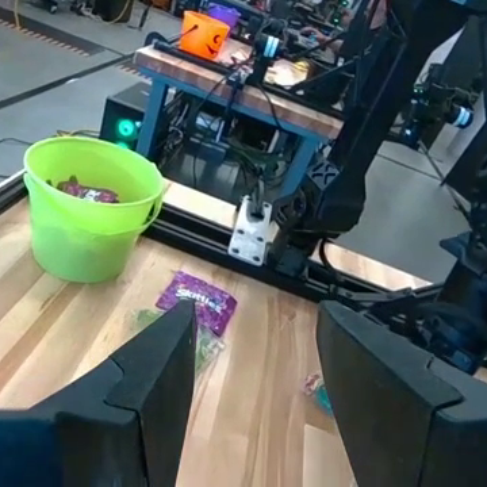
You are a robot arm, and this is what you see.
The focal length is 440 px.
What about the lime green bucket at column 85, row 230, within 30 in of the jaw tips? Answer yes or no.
yes
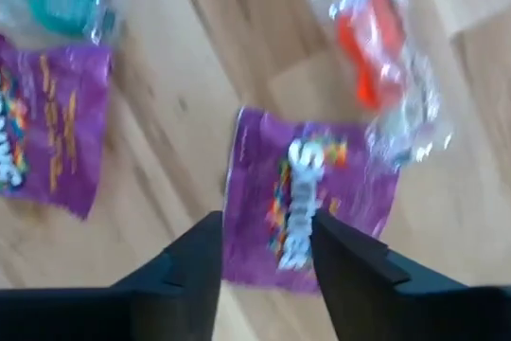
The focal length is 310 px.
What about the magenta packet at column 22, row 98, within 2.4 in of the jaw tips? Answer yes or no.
no
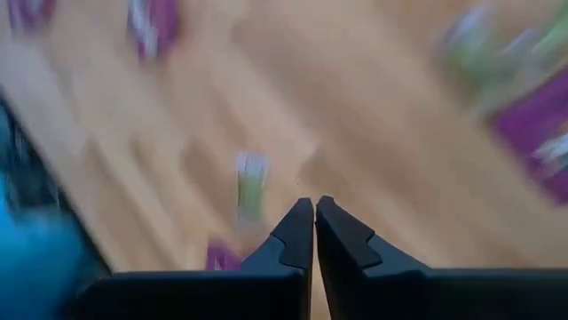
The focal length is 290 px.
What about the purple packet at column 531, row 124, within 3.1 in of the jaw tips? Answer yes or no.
no
